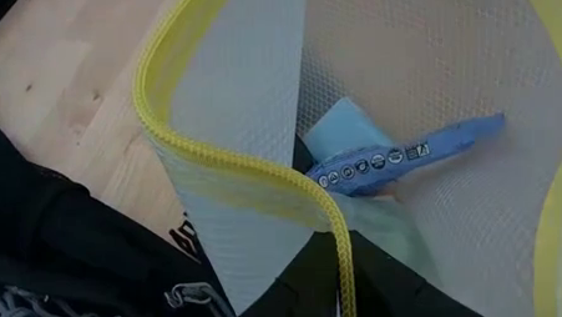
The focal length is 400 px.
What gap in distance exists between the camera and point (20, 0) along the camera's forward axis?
17.30 inches

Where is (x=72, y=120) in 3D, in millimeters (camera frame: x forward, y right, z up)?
(338, -170, 31)

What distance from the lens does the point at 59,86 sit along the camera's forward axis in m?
0.36

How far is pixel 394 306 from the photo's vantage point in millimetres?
63

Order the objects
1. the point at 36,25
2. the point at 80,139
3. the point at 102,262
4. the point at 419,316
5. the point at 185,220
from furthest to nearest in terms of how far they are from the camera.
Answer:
the point at 36,25 > the point at 80,139 > the point at 185,220 > the point at 102,262 > the point at 419,316

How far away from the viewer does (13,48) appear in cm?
40.1

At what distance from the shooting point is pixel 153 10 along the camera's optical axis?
394 mm

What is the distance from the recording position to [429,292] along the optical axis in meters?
0.07

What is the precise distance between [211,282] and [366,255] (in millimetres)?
150

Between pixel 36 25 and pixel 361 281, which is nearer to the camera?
pixel 361 281

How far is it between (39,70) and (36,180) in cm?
16.2

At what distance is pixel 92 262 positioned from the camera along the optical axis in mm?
225

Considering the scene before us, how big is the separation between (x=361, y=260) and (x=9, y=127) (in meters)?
0.36

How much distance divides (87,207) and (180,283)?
8.3 cm

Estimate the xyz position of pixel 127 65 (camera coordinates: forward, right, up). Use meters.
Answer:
(0.360, -0.133, 0.081)

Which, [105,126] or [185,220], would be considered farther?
[105,126]

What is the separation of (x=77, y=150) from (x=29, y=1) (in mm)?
221

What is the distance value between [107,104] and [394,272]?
0.32 metres

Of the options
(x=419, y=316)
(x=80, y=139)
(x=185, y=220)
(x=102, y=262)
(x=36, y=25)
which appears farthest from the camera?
(x=36, y=25)

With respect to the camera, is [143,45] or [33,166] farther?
[143,45]

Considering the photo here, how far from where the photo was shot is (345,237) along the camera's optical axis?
0.09 m

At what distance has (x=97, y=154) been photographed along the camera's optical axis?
315 millimetres

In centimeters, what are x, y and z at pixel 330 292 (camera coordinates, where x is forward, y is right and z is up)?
(6.9, 0.9, -2.3)
